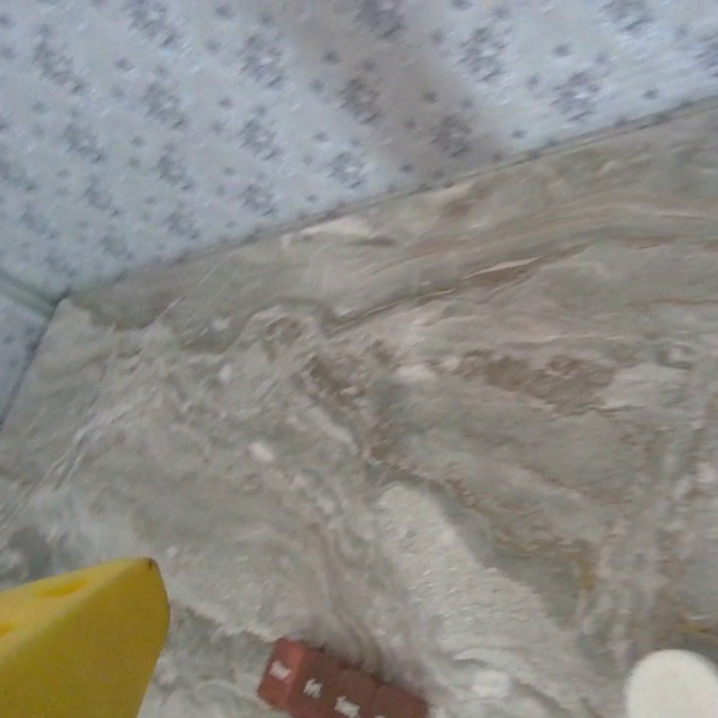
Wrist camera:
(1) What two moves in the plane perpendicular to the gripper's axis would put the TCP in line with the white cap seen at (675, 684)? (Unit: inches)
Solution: Right: 3.6 inches / down: 5.8 inches
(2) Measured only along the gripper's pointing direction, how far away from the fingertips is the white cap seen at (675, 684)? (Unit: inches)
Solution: Approximately 3.4 inches
